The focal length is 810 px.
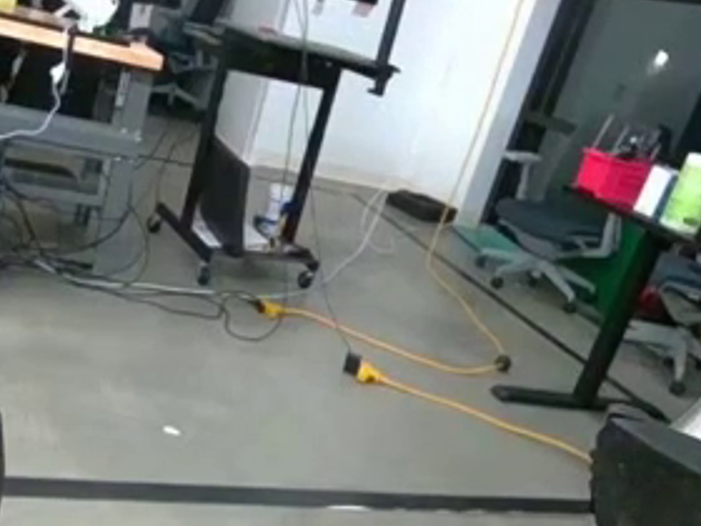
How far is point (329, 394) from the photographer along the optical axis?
2.47 m

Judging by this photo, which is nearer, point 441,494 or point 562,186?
point 441,494

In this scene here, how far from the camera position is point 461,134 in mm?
4677

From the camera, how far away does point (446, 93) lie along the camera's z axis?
15.141 feet

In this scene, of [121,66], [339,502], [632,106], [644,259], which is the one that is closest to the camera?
[339,502]

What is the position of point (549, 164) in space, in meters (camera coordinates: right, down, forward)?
(1.017, -0.510, 4.492)

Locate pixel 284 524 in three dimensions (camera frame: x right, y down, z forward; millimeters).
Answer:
(-148, 579, 1763)

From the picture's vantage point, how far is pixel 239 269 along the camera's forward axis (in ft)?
10.88

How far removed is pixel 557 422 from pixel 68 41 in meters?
1.95

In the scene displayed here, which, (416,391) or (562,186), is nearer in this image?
(416,391)

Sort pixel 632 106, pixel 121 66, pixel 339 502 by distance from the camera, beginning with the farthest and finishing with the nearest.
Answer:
pixel 632 106
pixel 121 66
pixel 339 502

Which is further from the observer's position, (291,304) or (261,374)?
(291,304)

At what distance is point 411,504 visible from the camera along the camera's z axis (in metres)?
2.02

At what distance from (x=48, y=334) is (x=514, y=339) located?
1984 millimetres

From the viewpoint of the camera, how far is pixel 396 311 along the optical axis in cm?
337.5

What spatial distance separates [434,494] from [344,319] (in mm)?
1102

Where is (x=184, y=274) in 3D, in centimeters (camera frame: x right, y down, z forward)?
(-64.8, 4.4, 308.8)

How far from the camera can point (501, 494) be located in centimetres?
221.2

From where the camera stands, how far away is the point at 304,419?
2265 millimetres

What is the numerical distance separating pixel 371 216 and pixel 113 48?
2698 mm

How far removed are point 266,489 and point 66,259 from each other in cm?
138.0

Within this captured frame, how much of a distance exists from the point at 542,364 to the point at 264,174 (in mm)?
1538

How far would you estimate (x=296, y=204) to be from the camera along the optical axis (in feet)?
11.17
